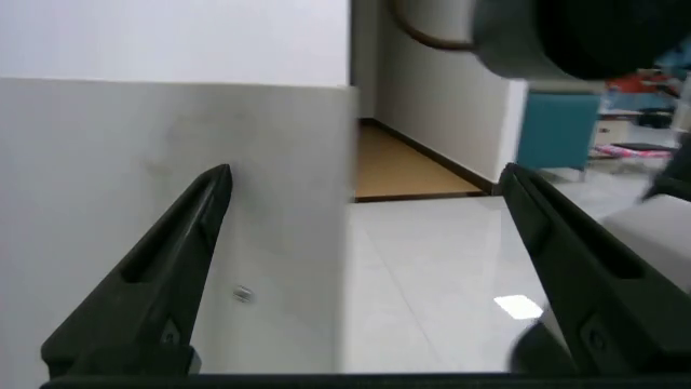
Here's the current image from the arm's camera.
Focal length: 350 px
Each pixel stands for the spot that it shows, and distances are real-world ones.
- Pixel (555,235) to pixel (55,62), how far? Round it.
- 1.7 m
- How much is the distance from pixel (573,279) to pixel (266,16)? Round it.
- 1.6 m
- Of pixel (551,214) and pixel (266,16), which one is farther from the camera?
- pixel (266,16)
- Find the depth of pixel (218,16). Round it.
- 1.4 m
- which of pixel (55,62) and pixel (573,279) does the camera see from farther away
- pixel (55,62)
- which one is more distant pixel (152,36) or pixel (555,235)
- pixel (152,36)
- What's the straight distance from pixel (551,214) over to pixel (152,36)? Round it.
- 1.6 m
